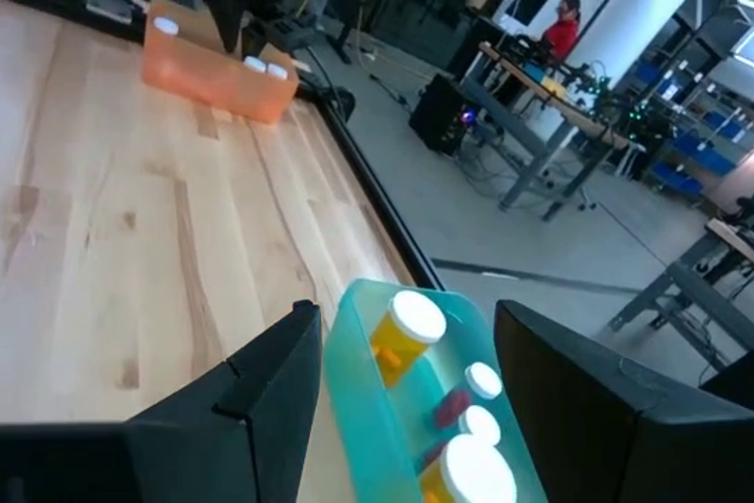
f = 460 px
If a grasp were aimed at the exact centre of this view, on which side of the orange bin located at 190,69 would the gripper close, left or right? right
To centre the orange bin located at 190,69 in the photo, should the camera be panned right or left? left
